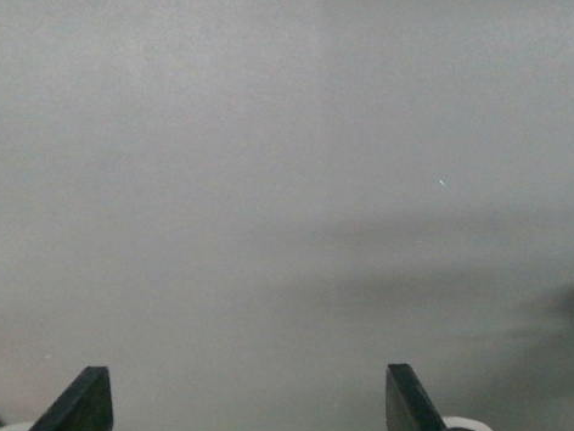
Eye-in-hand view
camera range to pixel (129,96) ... 536 mm
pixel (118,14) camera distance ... 517 mm
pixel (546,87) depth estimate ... 546 mm
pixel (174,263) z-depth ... 578 mm
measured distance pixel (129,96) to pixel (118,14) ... 90 mm
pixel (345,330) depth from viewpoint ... 603 mm
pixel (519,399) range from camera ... 628 mm
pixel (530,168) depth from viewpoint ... 566 mm
